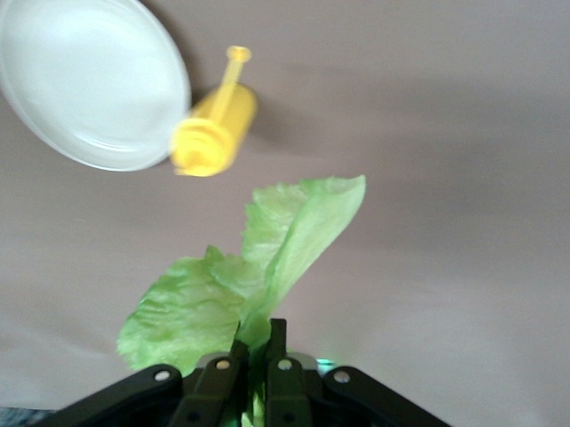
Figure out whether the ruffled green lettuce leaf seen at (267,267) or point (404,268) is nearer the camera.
The ruffled green lettuce leaf seen at (267,267)
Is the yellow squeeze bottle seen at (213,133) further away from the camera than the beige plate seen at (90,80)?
No
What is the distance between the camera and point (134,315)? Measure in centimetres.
15.9 centimetres
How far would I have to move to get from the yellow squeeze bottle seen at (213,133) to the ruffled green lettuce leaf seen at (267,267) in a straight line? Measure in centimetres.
14.9 centimetres
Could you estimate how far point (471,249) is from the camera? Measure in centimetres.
47.5 centimetres
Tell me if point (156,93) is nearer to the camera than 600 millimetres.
Yes
